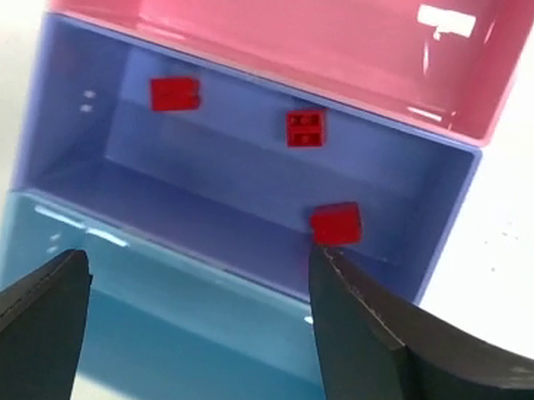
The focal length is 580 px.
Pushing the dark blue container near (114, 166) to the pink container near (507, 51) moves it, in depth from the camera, closer
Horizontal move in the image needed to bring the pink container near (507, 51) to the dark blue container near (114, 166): left.
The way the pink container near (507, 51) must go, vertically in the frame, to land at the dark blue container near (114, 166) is down.
